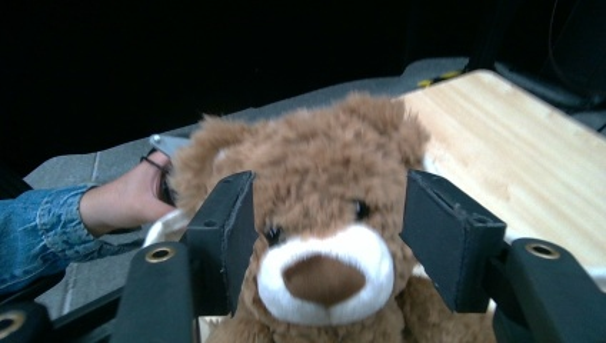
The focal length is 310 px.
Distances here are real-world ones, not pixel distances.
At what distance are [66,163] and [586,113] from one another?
97.97 inches

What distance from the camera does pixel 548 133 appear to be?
0.44 meters

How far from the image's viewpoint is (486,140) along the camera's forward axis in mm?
443

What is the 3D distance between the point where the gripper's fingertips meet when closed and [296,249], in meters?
0.04

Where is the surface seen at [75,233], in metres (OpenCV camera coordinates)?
(-0.238, 0.066, 0.323)

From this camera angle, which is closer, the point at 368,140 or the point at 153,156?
the point at 368,140

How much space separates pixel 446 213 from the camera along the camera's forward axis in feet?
0.26

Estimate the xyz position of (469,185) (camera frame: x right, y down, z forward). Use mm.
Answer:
(213, 18, 394)

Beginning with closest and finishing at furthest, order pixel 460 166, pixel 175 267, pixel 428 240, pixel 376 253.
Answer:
pixel 175 267, pixel 428 240, pixel 376 253, pixel 460 166

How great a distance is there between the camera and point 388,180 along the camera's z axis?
144mm

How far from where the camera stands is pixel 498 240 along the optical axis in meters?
0.07

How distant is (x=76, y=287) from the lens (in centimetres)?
118.5

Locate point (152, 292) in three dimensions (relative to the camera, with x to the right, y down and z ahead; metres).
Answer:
(-0.026, 0.021, 0.054)

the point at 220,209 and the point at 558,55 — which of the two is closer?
the point at 220,209

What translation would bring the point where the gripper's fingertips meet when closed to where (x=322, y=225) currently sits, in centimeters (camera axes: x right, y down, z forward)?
(0.0, 1.7, 2.3)

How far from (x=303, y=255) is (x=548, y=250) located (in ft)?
0.28

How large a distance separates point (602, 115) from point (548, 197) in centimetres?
137.6

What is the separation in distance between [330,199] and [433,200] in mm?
58

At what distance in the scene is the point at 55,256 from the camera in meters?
0.33

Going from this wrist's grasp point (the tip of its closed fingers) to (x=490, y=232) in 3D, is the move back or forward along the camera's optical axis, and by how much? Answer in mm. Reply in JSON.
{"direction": "back", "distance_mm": 44}

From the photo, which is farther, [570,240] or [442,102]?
[442,102]

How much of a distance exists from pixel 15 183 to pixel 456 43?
2.00 metres

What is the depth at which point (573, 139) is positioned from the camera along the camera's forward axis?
0.42 metres

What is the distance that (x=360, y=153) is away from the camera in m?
0.14

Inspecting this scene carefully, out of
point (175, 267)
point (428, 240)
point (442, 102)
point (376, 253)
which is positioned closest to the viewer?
point (175, 267)

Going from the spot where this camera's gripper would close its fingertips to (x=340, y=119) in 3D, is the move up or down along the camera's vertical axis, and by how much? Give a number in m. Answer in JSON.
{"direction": "up", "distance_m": 0.032}

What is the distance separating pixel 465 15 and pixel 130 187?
1.59 meters
